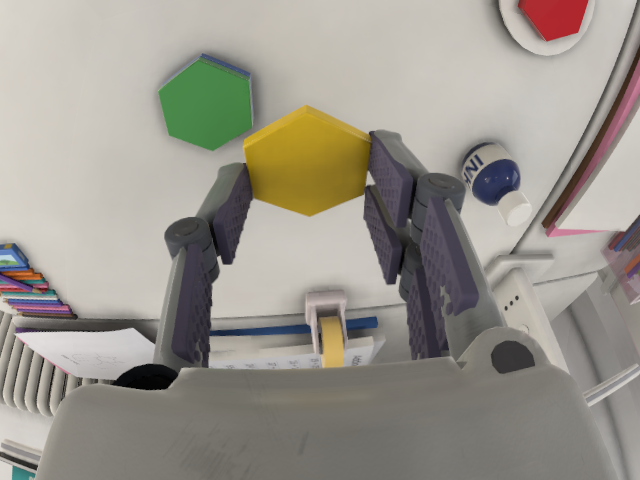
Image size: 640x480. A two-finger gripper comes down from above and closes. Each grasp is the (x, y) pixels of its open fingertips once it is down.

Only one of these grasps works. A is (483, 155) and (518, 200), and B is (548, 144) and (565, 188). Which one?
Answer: A

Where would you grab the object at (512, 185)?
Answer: [[463, 216], [532, 150]]

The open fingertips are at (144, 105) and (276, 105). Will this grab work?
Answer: Yes

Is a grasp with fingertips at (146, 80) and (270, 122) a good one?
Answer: Yes

